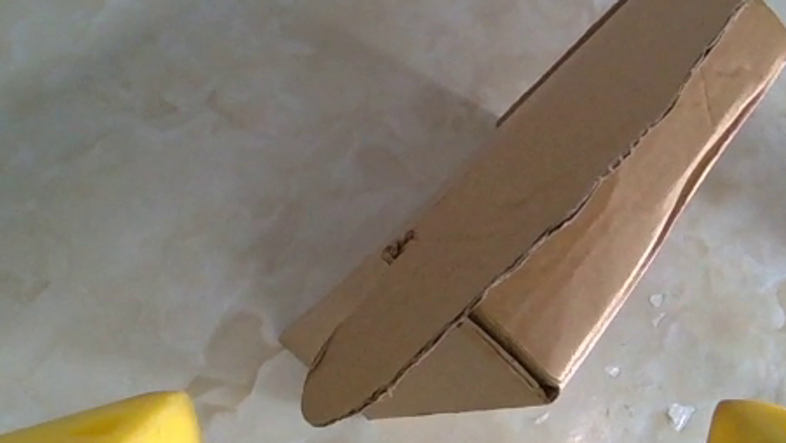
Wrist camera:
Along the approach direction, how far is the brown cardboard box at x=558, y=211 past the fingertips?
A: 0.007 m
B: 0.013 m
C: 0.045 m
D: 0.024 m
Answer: C
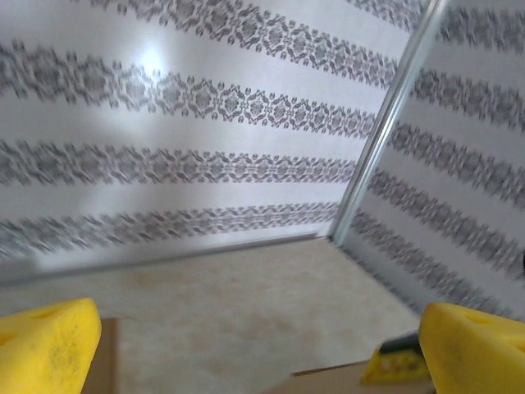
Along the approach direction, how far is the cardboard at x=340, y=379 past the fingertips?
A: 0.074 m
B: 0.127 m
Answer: B
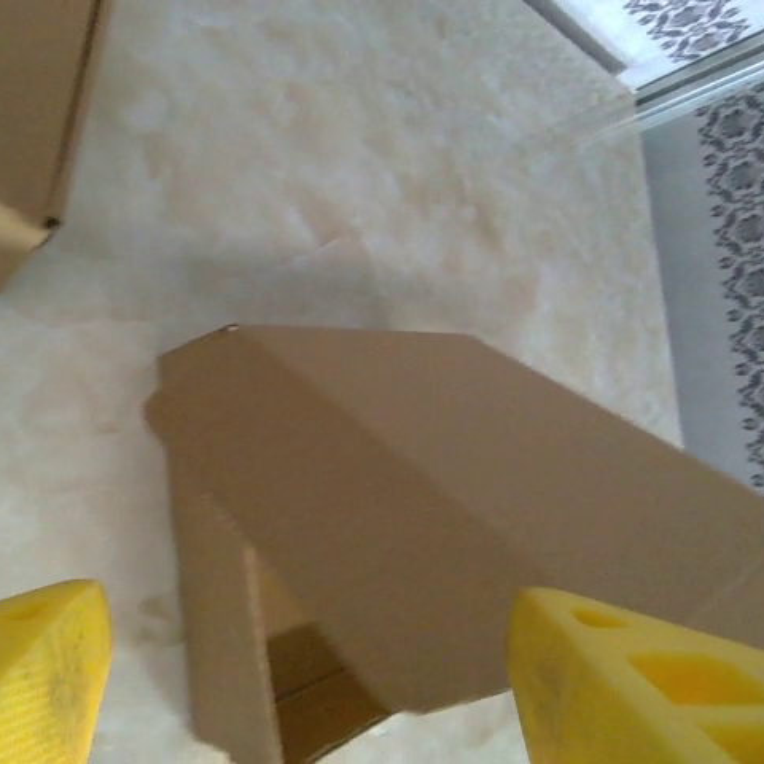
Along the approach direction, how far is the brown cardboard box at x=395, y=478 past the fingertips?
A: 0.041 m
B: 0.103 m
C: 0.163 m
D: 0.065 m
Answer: D
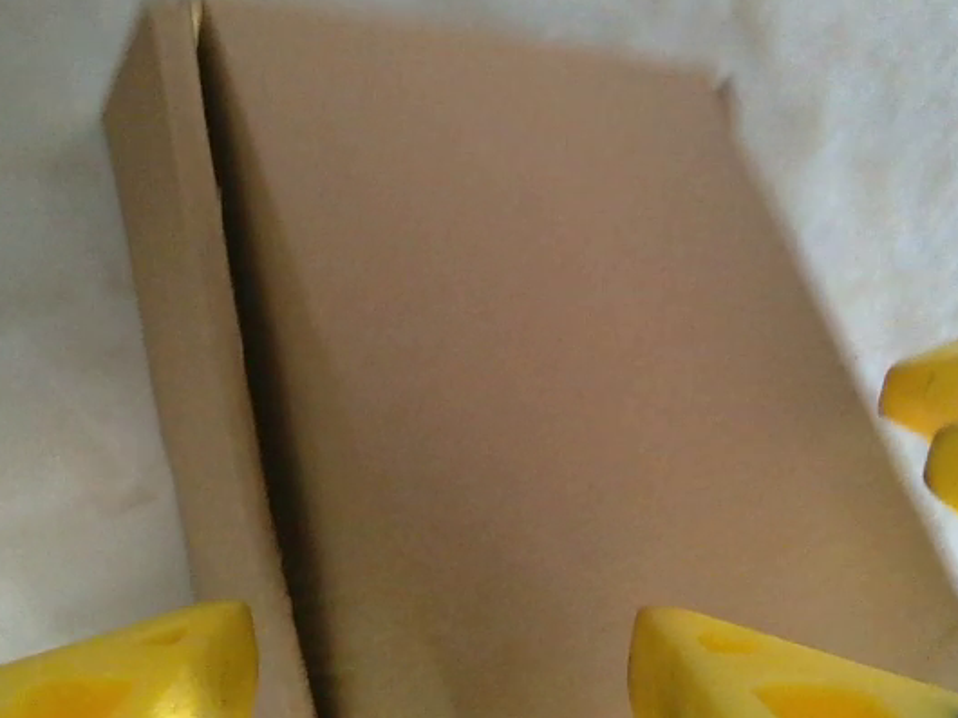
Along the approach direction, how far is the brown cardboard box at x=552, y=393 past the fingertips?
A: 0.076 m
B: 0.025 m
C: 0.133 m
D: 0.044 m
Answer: D
